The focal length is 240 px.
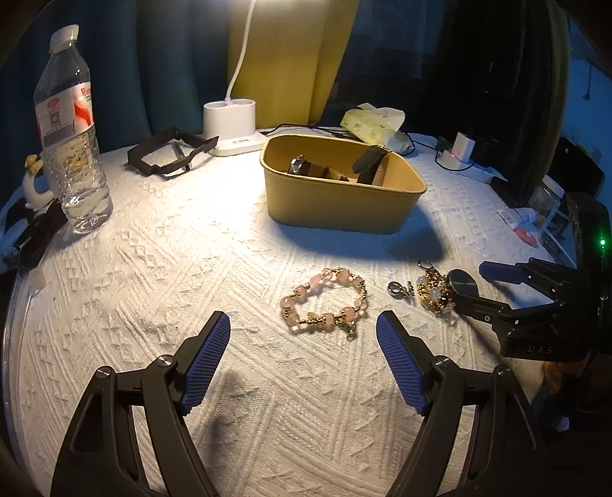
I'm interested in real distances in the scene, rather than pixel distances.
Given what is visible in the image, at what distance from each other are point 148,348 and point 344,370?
0.13 m

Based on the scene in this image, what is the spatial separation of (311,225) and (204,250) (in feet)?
0.33

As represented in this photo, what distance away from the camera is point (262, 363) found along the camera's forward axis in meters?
0.13

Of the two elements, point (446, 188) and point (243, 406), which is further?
point (446, 188)

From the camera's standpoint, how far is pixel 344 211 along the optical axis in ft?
0.67

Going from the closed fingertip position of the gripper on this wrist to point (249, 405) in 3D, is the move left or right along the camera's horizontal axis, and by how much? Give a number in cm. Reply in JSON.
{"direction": "left", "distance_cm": 2.9}

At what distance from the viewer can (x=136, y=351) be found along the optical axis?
0.372 feet

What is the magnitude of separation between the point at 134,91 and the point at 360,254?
0.45m

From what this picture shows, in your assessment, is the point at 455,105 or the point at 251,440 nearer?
the point at 251,440

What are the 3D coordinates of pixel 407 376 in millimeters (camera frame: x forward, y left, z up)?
(74, -39, -48)

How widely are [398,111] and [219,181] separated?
33.5 centimetres

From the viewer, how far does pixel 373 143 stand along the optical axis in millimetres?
379

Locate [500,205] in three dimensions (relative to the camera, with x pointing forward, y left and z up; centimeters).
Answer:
(34.4, -39.5, 9.0)

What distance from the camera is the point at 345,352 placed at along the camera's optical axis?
0.456ft

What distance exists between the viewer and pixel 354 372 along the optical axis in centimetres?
12.9

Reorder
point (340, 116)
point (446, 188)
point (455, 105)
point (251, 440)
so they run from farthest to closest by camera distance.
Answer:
point (455, 105), point (340, 116), point (446, 188), point (251, 440)

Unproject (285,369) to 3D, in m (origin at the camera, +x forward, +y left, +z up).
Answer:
(0.127, 0.010, -0.071)

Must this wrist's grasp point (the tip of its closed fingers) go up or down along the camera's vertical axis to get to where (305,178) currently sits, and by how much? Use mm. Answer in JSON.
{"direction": "up", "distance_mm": 90}

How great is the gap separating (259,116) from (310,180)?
32.4 centimetres

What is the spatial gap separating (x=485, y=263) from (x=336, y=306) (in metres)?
0.18

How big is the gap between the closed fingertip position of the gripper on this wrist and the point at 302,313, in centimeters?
2.8

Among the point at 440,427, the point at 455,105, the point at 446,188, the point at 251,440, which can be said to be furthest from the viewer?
the point at 455,105

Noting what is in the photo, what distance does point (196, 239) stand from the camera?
7.54 inches

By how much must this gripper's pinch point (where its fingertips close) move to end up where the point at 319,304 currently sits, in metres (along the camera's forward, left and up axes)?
(0.033, -0.012, -0.004)

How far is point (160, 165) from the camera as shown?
28.5 centimetres

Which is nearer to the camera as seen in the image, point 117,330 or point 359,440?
point 359,440

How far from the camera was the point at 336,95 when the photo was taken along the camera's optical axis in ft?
1.52
